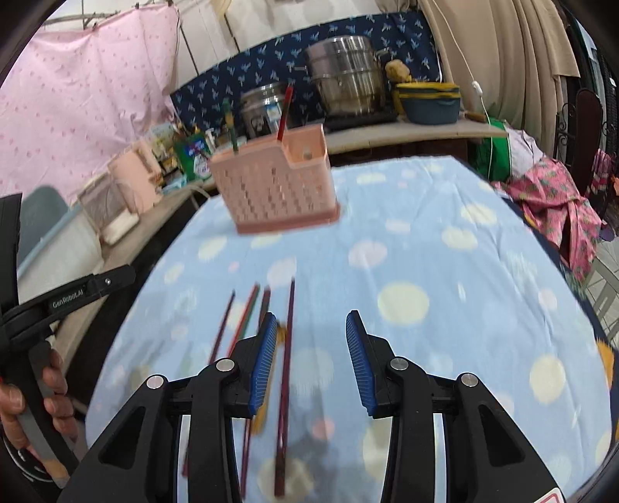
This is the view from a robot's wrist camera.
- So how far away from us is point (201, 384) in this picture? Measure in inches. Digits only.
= 2.5
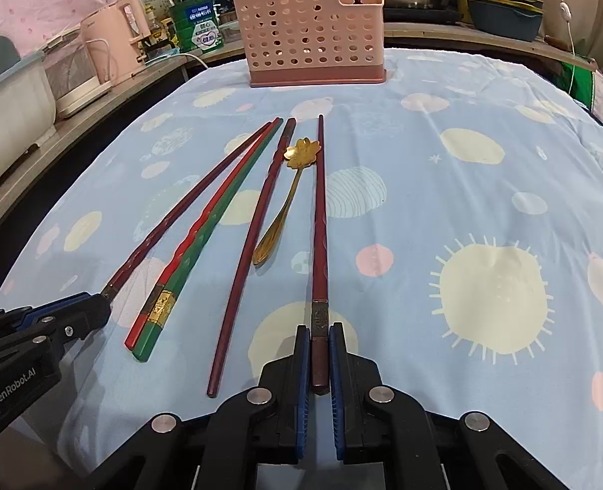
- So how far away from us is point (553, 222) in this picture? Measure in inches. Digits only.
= 5.6
